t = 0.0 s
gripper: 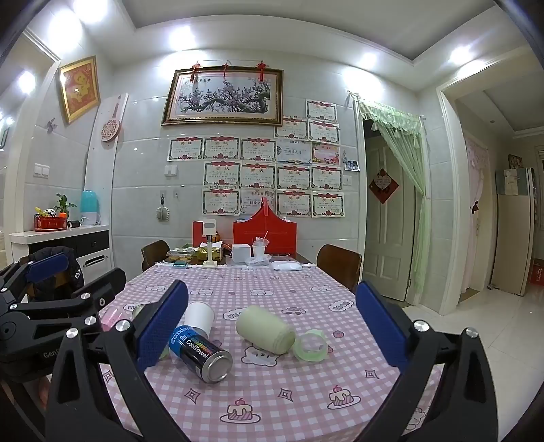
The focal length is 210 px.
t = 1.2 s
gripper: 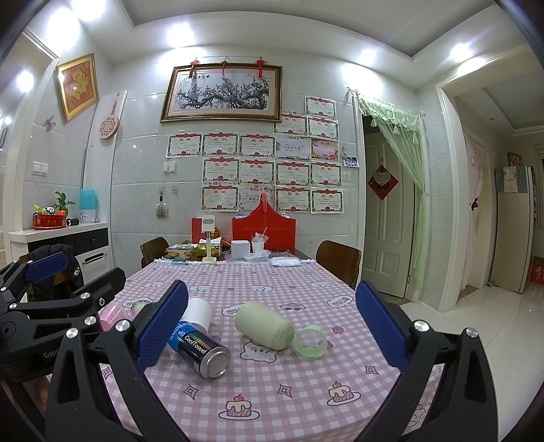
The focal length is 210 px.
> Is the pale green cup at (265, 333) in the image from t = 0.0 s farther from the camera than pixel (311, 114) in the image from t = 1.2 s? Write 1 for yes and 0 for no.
0
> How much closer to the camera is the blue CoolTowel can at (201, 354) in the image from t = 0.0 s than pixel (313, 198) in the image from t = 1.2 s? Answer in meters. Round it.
1.3 m
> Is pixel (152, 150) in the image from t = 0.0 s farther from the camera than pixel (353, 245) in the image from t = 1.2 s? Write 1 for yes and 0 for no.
0
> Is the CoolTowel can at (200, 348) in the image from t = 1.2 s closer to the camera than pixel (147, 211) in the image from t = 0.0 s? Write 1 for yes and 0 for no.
1
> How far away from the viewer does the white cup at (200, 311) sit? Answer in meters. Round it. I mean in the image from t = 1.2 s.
0.4 m
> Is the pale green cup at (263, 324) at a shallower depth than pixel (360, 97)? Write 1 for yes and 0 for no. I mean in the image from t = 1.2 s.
1
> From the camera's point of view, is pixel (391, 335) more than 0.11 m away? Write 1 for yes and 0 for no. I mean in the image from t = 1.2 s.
0
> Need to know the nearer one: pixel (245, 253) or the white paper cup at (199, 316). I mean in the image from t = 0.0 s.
the white paper cup at (199, 316)
